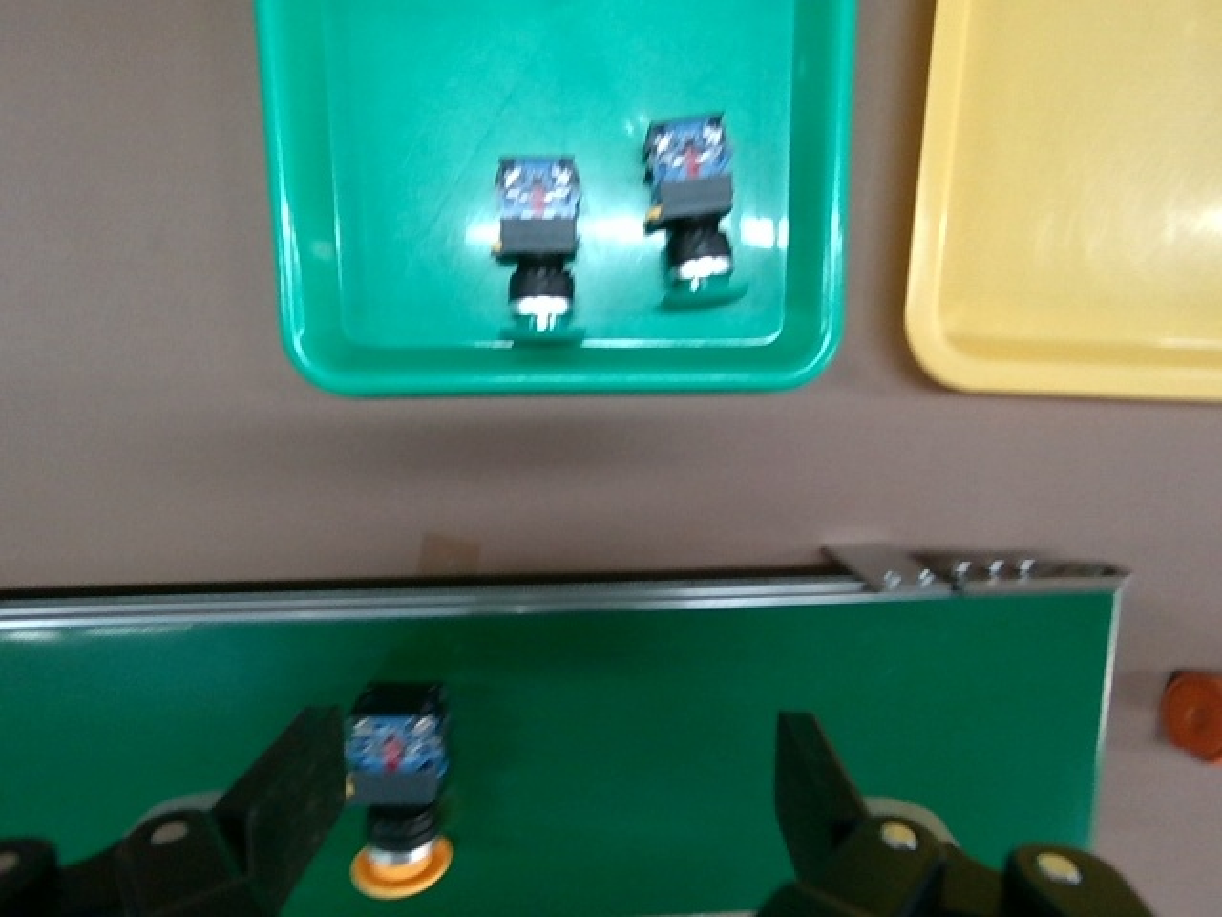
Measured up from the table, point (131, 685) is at 7.4 cm.
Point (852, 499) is 0.0 cm above the table.
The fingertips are 21.1 cm off the table.
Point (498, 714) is 7.3 cm above the table.
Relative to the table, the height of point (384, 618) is 7.3 cm.
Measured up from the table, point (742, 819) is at 7.3 cm.
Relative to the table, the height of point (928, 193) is 2.9 cm.
